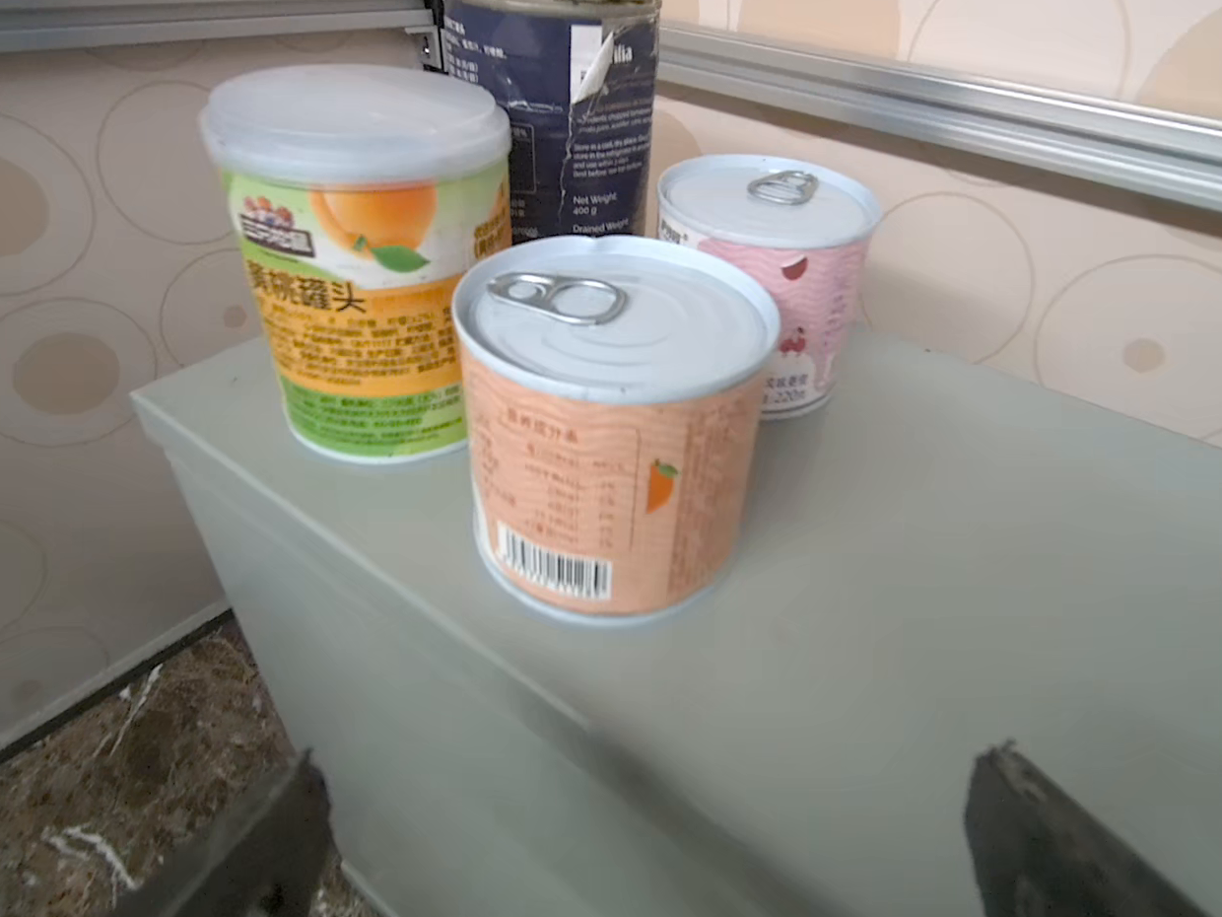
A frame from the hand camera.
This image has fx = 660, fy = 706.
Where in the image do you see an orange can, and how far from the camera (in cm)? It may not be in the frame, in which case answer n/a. [613, 432], 13 cm
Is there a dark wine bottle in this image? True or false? false
